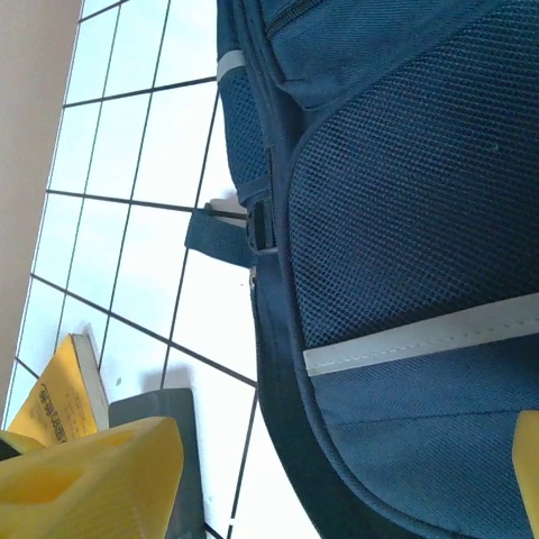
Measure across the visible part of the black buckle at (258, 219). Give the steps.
Real size ≈ 2.7 cm
Endpoints: (257, 201), (262, 252)
Size in pixels = √((262 - 257)² + (252 - 201)²) = 51 px
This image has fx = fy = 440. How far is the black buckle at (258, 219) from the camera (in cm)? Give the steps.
Depth = focal length × real size / size in pixels = 440 × 2.7 / 51 = 23.3 cm
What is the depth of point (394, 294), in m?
0.139
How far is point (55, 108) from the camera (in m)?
0.545
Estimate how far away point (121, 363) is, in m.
0.368
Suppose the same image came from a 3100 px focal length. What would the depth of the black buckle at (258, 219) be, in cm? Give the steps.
Depth = focal length × real size / size in pixels = 3100 × 2.7 / 51 = 164.1 cm
